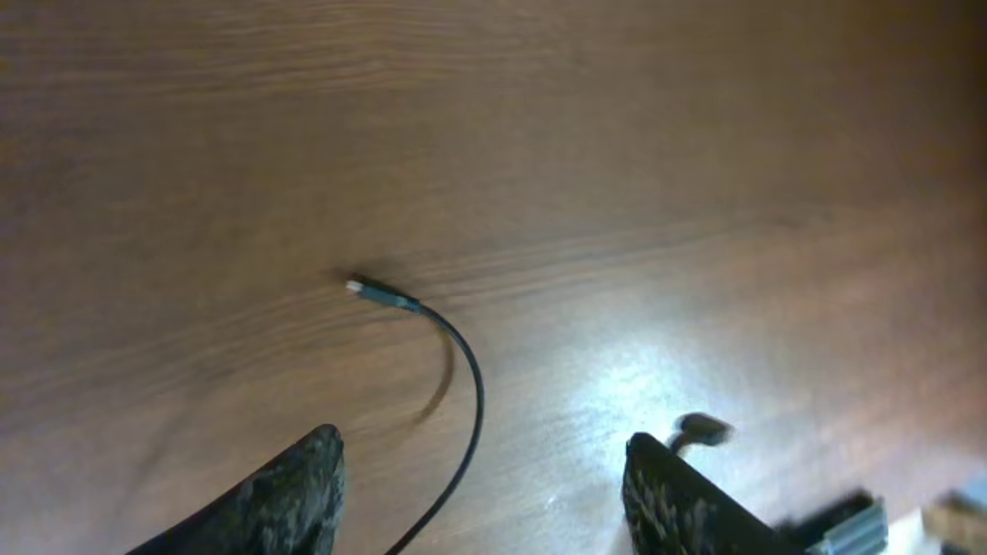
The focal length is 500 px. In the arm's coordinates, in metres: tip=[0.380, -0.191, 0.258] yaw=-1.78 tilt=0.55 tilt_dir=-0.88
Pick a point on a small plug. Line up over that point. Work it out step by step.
Small plug: pixel (360, 289)
Where the gripper would land: (354, 313)
Gap right in the image ≈ 0.003 m
Gap up in the image ≈ 0.017 m
Image right, in the arm's axes = (cos(yaw), sin(yaw)) = (cos(-1.78), sin(-1.78)) = (-0.208, -0.978)
Image up, in the arm's axes = (-sin(yaw), cos(yaw)) = (0.978, -0.208)
Move = gap right * image right + gap up * image up = 0.003 * (-0.208, -0.978) + 0.017 * (0.978, -0.208) = (0.016, -0.006) m
Target = tip + move = (0.380, -0.191) + (0.016, -0.006) = (0.396, -0.197) m
Length of the move = sqrt(0.016^2 + (-0.006)^2) = 0.017 m
Lined up before the move (within 0.02 m)? 0.017 < 0.02, so yes
